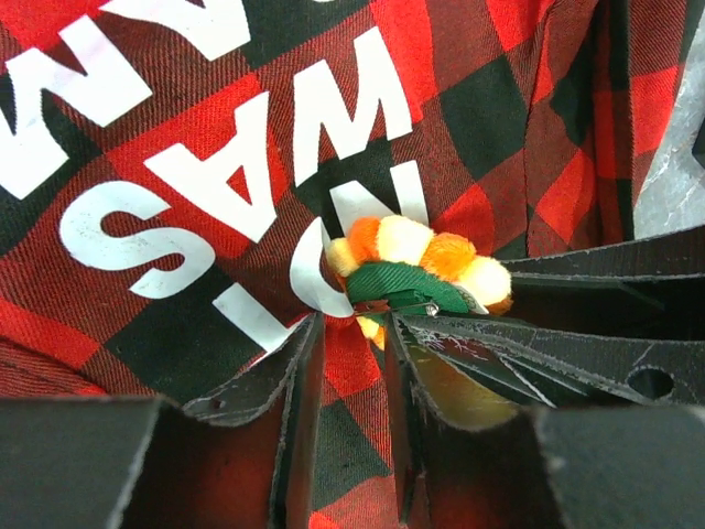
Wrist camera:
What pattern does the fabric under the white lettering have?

Red and black checks

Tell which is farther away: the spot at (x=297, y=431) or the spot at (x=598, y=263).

spot at (x=598, y=263)

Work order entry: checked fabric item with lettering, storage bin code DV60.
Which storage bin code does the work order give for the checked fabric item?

The work order gives the storage bin code DV60.

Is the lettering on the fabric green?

No, the lettering is white.

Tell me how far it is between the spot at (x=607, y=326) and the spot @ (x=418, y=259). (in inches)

2.7

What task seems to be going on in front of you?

A small, soft orange, cream and green item is being handled with the gripper over a piece of fabric.

